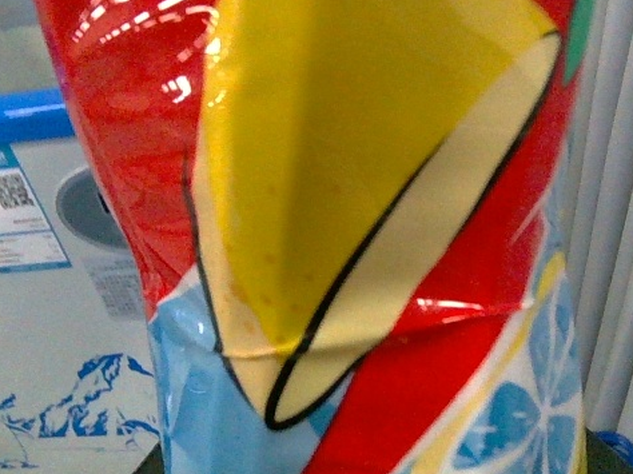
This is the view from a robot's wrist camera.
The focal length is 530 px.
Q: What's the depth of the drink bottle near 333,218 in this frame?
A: Around 0.061 metres
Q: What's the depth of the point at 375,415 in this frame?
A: Around 0.061 metres
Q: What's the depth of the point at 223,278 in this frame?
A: Around 0.061 metres
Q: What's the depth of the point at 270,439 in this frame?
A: Around 0.060 metres
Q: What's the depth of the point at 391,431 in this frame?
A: Around 0.061 metres
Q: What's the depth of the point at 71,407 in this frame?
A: Around 0.542 metres
